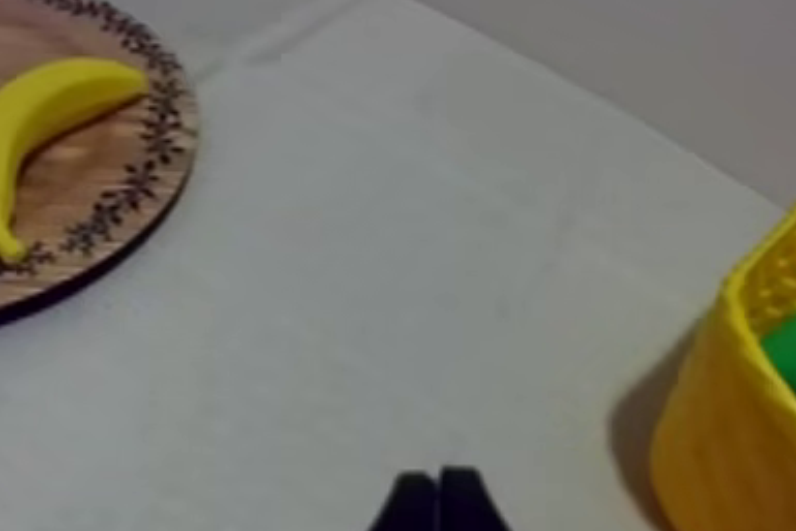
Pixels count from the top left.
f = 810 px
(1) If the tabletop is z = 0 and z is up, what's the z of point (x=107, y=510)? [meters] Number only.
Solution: 0.000
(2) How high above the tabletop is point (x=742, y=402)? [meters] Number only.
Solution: 0.086
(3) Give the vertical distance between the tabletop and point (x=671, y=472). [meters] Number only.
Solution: 0.024
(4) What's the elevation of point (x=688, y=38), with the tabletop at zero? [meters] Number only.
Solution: 0.078
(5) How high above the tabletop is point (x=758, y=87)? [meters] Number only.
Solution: 0.074
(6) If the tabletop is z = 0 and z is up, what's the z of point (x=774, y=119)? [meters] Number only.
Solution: 0.058
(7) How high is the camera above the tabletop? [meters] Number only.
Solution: 0.266
